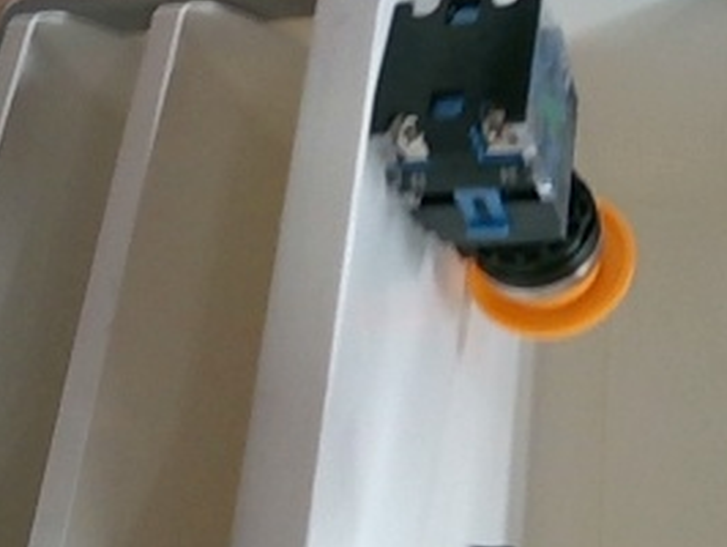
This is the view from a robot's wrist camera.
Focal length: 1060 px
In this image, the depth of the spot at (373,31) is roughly 222 millimeters.
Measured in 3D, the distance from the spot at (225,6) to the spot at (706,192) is 177 millimeters.
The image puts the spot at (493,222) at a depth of 255 millimeters.
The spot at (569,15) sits 349 millimeters from the camera.
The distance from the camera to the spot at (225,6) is 375 millimeters.
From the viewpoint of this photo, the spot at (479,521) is 287 millimeters away.
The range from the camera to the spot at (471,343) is 289 millimeters.
